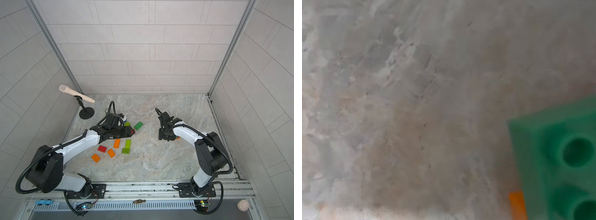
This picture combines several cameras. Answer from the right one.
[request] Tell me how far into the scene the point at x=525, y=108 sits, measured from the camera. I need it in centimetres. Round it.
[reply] It's about 13 centimetres away.
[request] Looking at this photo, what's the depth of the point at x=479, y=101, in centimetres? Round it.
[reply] Roughly 12 centimetres from the viewpoint.
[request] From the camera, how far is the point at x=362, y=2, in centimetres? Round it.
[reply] Looks like 12 centimetres.
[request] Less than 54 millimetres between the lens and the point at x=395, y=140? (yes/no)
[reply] No
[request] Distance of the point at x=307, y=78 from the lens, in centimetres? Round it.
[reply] Estimated at 11 centimetres.
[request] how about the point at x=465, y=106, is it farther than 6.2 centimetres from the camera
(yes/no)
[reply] Yes
